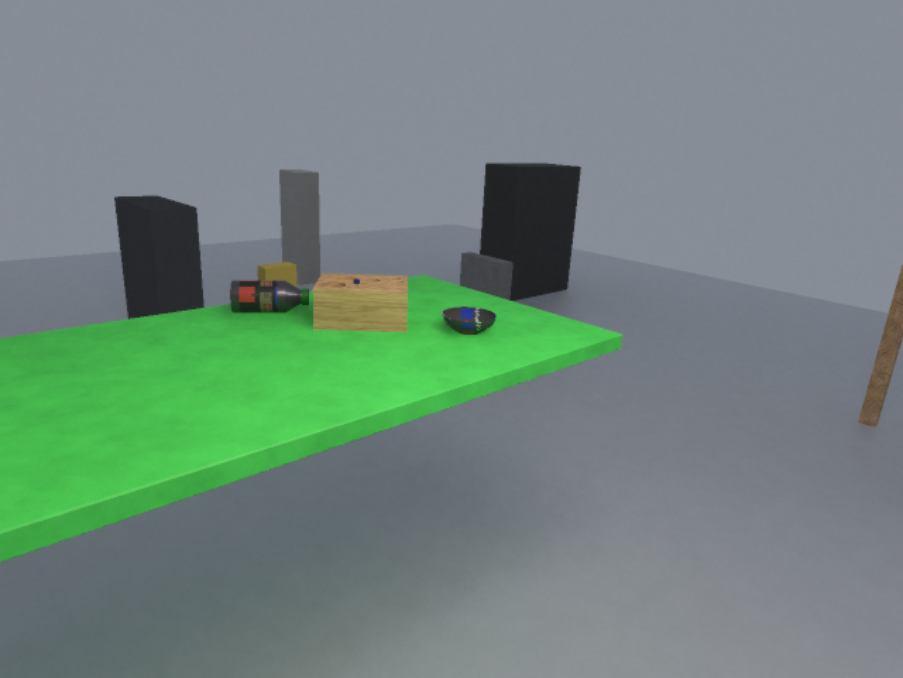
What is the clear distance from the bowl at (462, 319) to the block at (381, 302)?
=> 62 millimetres
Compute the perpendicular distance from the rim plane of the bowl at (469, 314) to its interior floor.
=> 27 millimetres
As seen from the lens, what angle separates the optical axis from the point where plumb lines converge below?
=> 72 degrees
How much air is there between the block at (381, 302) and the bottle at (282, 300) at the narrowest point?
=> 22 millimetres
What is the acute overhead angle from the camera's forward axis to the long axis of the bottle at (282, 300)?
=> 79 degrees
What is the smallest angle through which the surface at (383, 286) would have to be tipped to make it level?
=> 2 degrees
